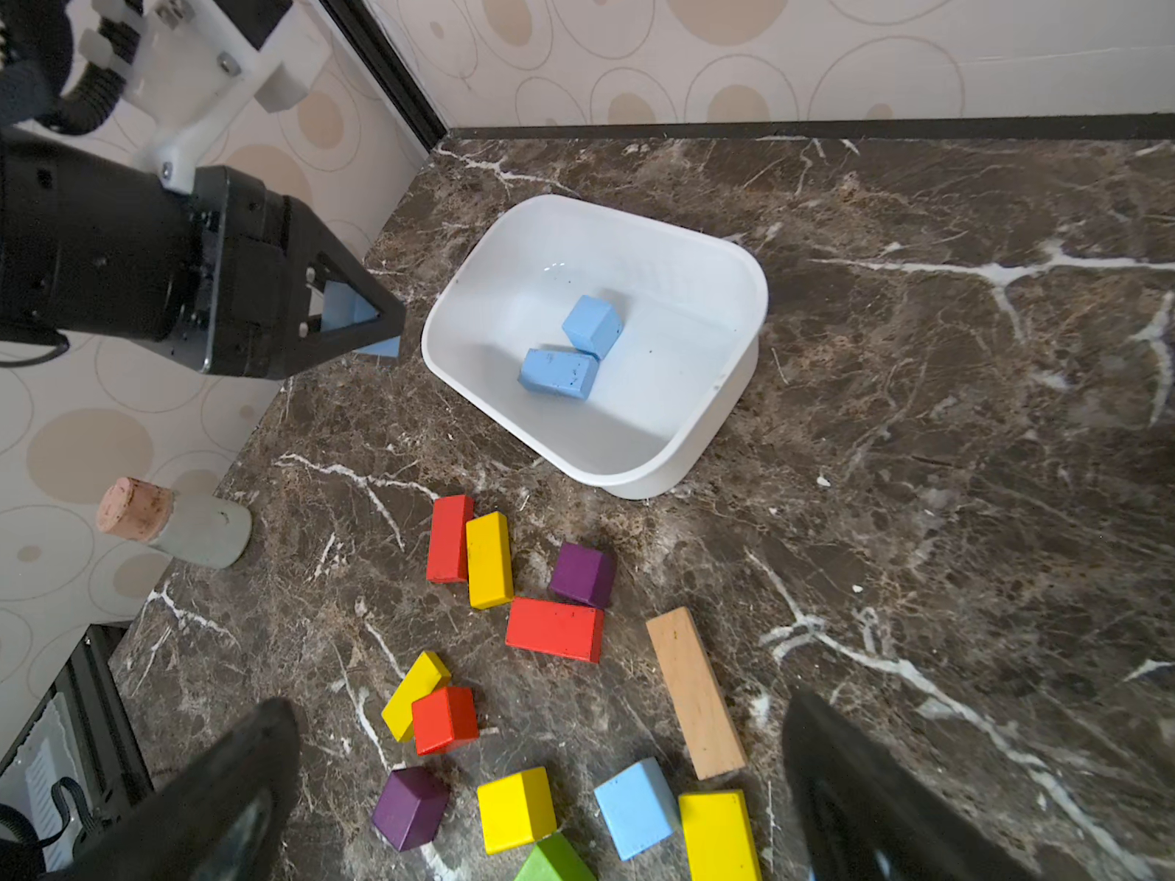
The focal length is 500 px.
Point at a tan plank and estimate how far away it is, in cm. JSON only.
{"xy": [710, 735], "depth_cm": 25.2}
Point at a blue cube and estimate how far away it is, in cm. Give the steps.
Pixel: (637, 800)
Edge pixels: (606, 824), (671, 792)
Size in pixels = √((671 - 606)² + (824 - 792)²) = 72 px
Real size ≈ 3.5 cm
Distance from the camera = focal length × real size / size in pixels = 500 × 3.5 / 72 = 24.3 cm
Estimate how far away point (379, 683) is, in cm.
37.3
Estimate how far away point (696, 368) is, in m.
0.35
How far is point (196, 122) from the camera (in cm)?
17.2
